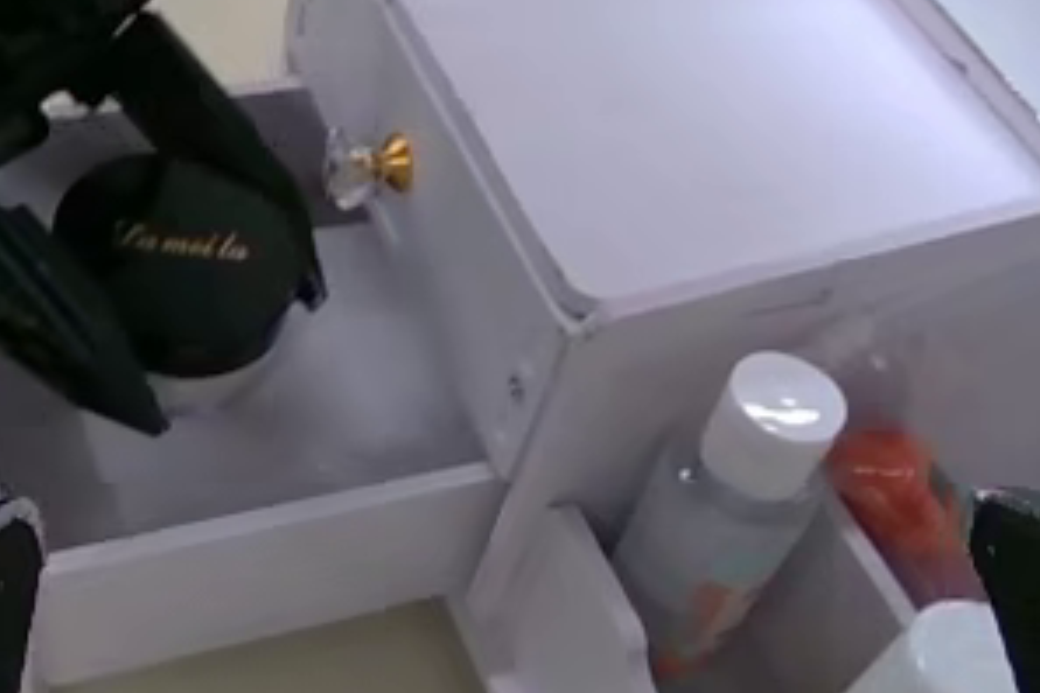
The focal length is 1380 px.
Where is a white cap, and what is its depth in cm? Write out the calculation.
Pixel: (779, 418)
Edges: (740, 487), (807, 365)
Size in pixels = sqrt((807 - 740)^2 + (487 - 365)^2) = 139 px
True size: about 2.7 cm
Depth = focal length * true size / size in pixels = 1380 * 2.7 / 139 = 26.8 cm
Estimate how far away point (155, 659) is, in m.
0.323
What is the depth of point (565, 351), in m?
0.267
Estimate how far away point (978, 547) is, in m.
0.104
